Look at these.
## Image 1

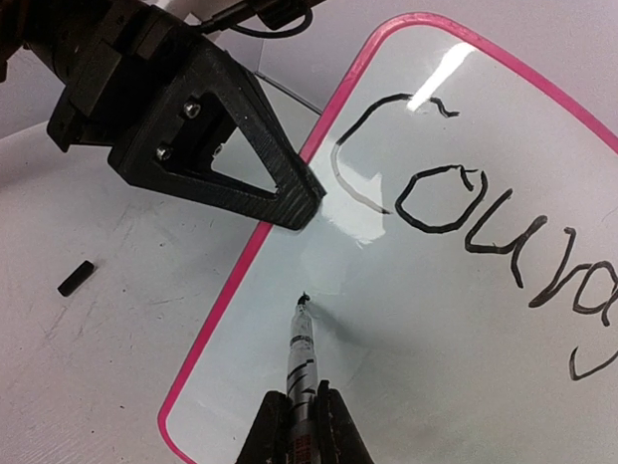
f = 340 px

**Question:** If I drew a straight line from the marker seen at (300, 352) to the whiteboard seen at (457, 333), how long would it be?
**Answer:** 6.9 cm

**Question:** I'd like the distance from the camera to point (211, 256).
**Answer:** 33.8 cm

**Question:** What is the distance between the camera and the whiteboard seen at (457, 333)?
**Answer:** 13.1 cm

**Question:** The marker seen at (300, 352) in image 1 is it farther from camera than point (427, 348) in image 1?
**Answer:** no

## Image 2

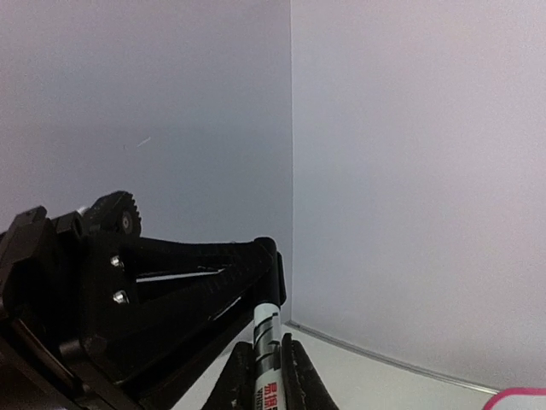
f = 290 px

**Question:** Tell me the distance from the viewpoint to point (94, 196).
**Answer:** 40.3 cm

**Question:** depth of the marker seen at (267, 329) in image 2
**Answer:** 9.5 cm

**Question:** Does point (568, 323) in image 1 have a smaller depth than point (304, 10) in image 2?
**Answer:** yes

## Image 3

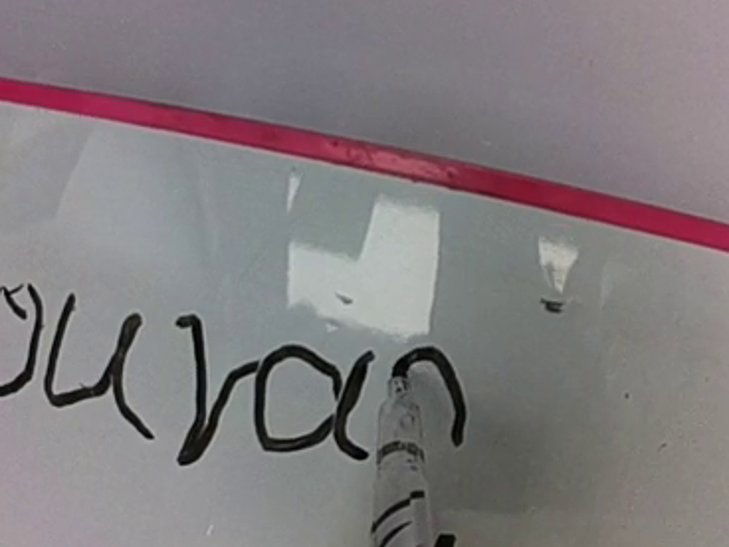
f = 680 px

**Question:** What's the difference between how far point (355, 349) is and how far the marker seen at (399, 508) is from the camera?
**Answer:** 3.5 cm

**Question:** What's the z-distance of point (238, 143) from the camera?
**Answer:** 14.1 cm

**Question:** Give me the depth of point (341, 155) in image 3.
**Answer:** 13.7 cm

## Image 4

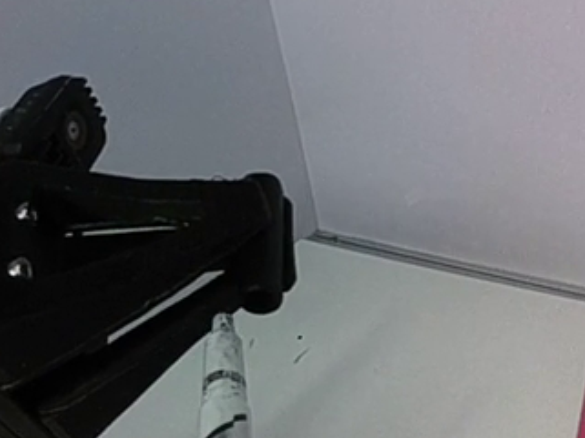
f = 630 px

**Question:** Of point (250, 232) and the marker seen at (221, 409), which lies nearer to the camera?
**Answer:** the marker seen at (221, 409)

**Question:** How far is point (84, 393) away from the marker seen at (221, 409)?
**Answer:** 5.9 cm

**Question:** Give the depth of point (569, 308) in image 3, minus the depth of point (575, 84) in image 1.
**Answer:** -19.3 cm

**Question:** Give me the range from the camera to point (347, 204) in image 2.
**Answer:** 62.5 cm

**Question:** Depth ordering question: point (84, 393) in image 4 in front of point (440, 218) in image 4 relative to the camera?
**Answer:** yes

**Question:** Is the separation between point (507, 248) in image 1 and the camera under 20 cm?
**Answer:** yes

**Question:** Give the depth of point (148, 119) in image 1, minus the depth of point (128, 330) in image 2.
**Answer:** 4.5 cm

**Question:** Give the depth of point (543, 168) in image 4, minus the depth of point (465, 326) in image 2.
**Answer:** 17.0 cm

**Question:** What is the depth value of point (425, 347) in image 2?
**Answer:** 50.6 cm

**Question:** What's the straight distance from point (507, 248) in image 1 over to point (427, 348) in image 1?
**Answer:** 5.3 cm

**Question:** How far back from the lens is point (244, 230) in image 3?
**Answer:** 14.2 cm

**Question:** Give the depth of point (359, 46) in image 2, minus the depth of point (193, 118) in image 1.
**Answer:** 42.1 cm

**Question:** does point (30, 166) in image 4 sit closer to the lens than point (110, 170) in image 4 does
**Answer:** yes

